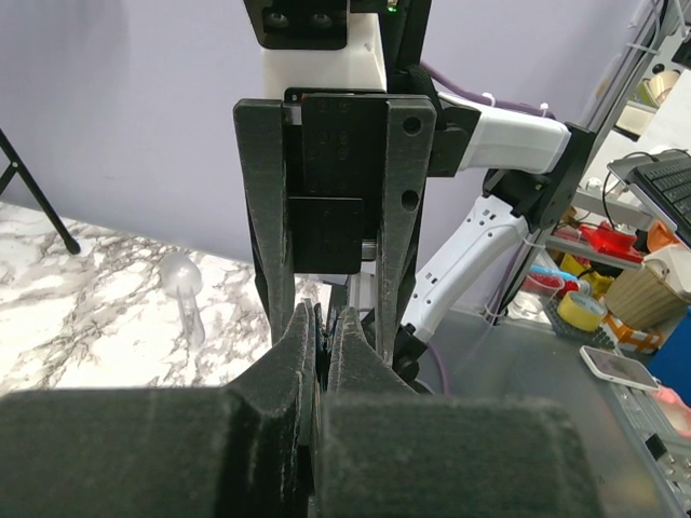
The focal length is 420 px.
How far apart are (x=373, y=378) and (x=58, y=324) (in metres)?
0.63

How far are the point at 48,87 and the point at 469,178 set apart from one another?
0.72 m

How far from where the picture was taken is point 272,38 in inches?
7.10

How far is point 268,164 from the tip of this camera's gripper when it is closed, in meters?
0.08

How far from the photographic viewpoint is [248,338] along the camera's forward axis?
0.64 metres

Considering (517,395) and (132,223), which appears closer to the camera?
(517,395)

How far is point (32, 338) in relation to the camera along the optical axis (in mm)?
540

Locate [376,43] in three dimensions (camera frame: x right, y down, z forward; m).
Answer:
(0.013, -0.101, 0.192)

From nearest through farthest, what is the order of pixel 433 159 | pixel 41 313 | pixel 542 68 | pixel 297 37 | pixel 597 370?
pixel 297 37
pixel 433 159
pixel 41 313
pixel 542 68
pixel 597 370

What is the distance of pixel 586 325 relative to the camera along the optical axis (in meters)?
0.88

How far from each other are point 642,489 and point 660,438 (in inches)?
4.42

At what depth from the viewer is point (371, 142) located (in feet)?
0.65

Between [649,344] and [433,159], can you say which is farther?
[649,344]

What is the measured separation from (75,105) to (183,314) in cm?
40.8

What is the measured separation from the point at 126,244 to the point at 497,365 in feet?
2.26

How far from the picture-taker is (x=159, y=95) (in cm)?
68.8

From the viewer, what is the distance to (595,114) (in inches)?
25.50

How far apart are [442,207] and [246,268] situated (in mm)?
377

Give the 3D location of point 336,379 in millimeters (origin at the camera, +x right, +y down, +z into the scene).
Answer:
(-2, 23, 85)

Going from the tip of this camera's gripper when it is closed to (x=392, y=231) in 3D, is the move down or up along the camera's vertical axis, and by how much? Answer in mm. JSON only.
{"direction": "up", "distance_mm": 33}

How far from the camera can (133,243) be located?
757 millimetres

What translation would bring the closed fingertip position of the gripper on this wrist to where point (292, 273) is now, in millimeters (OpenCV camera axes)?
(-20, -14, 51)

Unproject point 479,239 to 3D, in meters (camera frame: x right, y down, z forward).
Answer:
(0.158, -0.030, 0.507)

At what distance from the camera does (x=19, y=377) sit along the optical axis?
1.616 feet

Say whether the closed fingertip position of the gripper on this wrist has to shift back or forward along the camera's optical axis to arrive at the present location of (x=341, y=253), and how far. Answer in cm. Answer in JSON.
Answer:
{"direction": "forward", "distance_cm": 8.1}

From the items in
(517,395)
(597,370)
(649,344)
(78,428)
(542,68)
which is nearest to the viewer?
(78,428)

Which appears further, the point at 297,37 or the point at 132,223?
the point at 132,223
